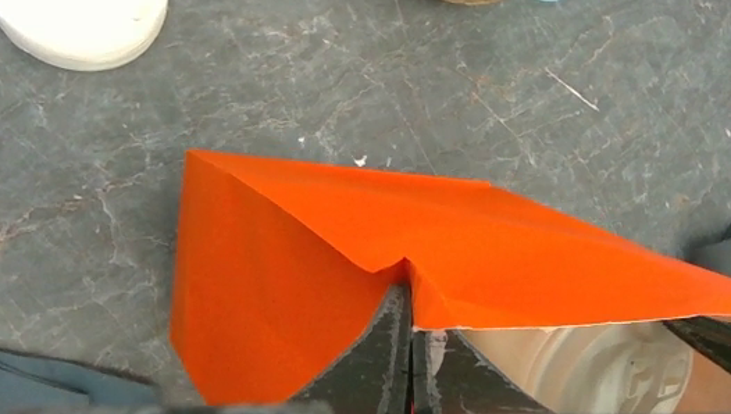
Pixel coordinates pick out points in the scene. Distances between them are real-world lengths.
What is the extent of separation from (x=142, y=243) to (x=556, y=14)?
16.19 inches

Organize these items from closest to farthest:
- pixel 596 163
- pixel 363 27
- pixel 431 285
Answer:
pixel 431 285 < pixel 363 27 < pixel 596 163

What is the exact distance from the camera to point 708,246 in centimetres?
55.0

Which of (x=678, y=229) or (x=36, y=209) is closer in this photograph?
(x=36, y=209)

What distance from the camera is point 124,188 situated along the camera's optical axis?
377mm

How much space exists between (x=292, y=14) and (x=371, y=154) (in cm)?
11.5

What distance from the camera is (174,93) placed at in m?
0.398

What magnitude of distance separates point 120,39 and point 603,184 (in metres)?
0.412

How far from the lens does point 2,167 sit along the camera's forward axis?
1.158ft

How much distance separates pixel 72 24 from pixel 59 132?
64 mm

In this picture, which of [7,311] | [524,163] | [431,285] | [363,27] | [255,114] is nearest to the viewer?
[431,285]

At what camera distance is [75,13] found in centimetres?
34.7

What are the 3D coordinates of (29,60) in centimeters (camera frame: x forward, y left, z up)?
(36.8, 19.4, 8.5)

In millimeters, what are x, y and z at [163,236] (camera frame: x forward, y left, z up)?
(381, 123, -19)

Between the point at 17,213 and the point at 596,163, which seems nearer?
the point at 17,213

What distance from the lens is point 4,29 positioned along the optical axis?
0.343 metres

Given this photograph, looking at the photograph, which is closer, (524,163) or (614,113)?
(524,163)

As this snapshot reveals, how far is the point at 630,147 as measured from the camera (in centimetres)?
56.5

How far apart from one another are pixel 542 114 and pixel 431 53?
0.119 metres

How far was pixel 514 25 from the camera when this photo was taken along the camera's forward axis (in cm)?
52.7

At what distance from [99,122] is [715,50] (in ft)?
2.071

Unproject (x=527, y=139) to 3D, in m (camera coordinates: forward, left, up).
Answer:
(0.513, -0.141, 0.058)

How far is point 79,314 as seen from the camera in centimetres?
35.6
